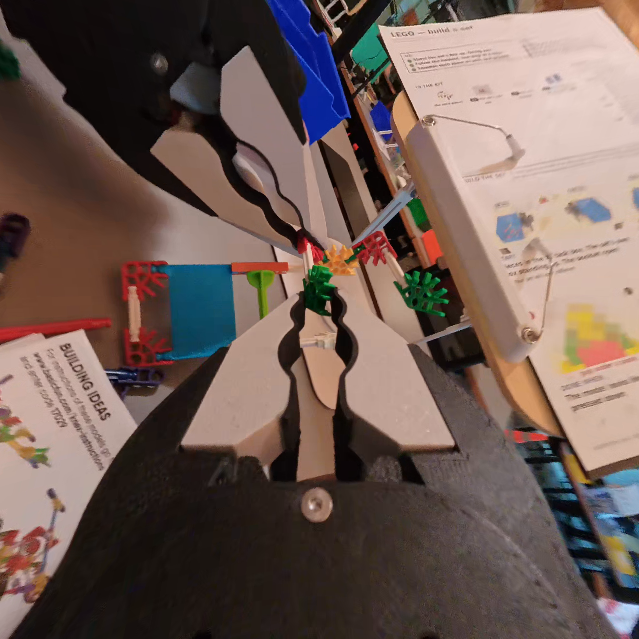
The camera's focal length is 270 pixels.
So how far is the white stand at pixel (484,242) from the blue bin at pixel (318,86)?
roughly 27.2 cm
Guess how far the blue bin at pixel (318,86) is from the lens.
Its depth is about 31.1 cm.
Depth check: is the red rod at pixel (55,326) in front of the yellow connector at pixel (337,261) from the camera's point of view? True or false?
true
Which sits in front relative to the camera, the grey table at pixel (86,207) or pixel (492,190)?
The grey table at pixel (86,207) is in front.
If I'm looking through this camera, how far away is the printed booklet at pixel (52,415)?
The depth is 11.4 cm.
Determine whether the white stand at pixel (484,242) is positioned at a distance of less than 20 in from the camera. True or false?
true
